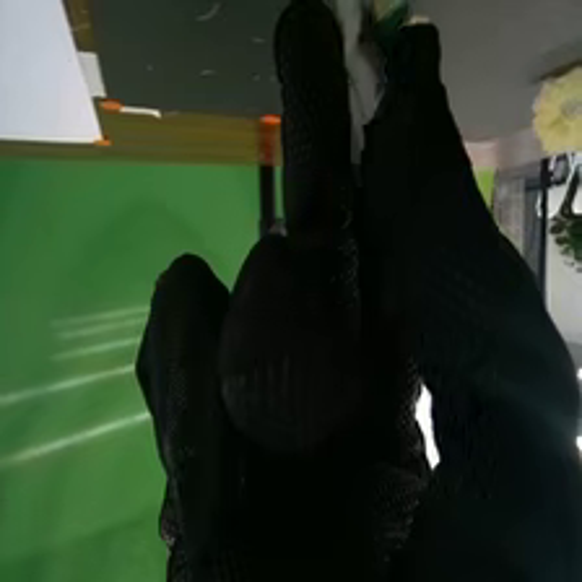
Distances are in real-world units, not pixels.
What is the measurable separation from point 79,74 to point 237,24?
0.281 feet

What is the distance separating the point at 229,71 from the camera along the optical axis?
16.4 centimetres

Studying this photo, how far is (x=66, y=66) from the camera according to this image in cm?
14.1

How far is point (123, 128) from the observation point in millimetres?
212

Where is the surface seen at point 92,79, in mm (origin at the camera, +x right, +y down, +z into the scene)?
(-106, -62, 153)

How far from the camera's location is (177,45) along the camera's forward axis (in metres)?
0.138

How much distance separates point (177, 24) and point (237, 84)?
55 mm

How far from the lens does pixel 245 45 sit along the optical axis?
0.145 m

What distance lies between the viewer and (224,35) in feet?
0.447

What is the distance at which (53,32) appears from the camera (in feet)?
0.395

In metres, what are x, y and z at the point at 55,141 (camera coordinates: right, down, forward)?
(-0.178, -0.062, 0.217)

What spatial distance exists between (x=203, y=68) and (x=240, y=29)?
3.4cm

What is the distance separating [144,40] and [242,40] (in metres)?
0.044

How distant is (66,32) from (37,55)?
2.4 centimetres

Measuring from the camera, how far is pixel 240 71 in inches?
6.53

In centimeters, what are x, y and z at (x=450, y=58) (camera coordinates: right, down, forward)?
(9.9, -8.2, 18.4)

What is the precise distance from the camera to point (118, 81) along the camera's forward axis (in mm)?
159
